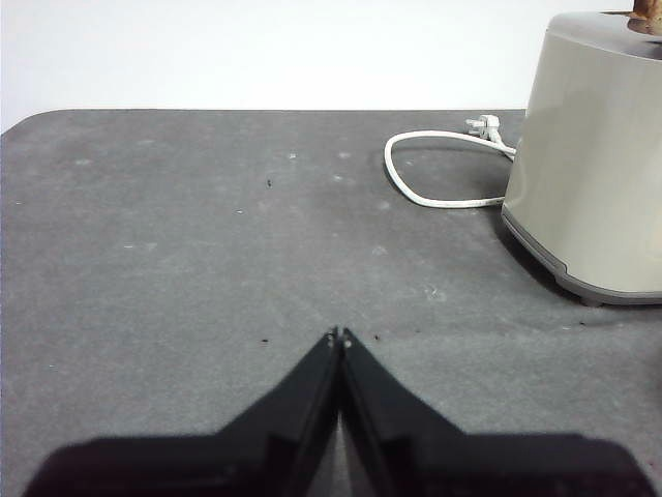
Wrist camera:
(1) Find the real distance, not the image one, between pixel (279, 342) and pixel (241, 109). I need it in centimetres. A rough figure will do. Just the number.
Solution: 54
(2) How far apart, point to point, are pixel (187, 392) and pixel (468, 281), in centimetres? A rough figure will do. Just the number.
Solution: 22
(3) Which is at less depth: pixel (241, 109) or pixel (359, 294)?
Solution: pixel (359, 294)
